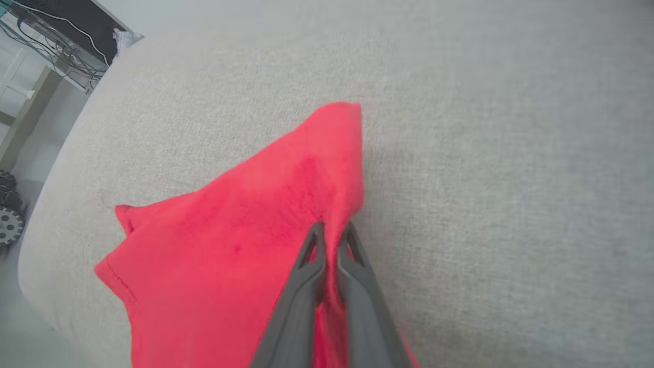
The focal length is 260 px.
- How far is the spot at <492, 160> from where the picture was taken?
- About 13 cm.
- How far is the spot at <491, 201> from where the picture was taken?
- About 13 cm.
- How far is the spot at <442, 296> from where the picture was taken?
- About 12 cm.
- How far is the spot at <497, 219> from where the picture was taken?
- About 12 cm.
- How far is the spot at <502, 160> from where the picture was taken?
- About 13 cm.
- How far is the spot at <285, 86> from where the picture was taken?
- About 23 cm.
